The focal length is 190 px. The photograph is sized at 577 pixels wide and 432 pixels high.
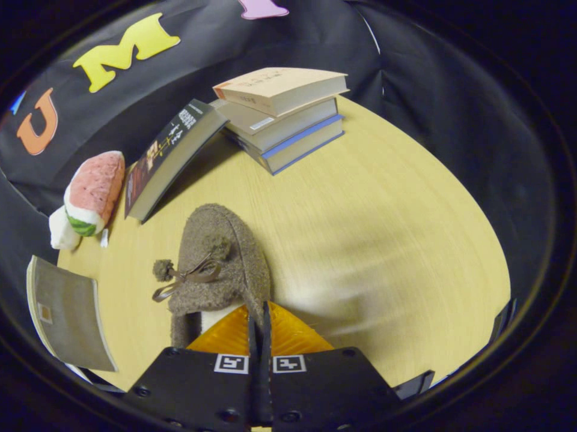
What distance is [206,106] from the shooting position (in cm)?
24.1

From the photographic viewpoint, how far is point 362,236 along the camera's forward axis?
19.9 centimetres

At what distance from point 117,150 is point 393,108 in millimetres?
1104

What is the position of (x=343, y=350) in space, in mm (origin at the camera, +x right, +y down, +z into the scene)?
(28, 70, 64)

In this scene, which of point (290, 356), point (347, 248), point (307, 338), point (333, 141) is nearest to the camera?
point (290, 356)

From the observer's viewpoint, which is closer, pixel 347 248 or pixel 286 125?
pixel 347 248

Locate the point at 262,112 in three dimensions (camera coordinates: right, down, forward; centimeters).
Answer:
(-3.3, -17.1, 23.8)

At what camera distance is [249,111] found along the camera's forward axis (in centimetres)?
25.2

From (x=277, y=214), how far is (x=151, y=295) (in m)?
0.23

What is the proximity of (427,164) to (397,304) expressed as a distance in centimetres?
23.6

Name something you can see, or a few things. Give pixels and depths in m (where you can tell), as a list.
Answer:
- dark book [172,159]: 0.253 m
- pale wooden tabletop [387,240]: 0.189 m
- watermelon slice [88,198]

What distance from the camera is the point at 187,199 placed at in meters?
0.30

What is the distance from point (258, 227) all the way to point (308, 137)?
174 mm

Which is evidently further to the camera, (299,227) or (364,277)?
(299,227)

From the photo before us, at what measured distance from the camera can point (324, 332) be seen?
14.7 cm

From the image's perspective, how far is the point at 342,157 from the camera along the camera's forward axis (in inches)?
10.94

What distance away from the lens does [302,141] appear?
0.27 m

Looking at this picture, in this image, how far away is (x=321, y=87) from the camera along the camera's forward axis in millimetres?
217
